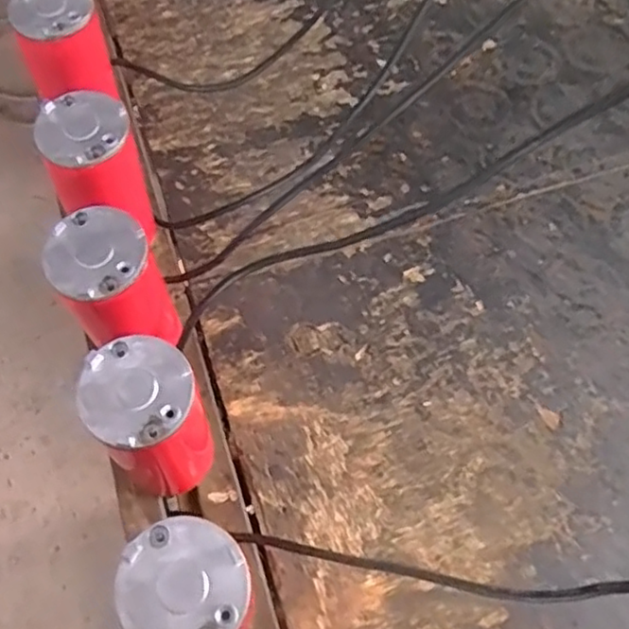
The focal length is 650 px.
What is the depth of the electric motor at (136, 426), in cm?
49.2
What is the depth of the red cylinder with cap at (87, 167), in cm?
59.3
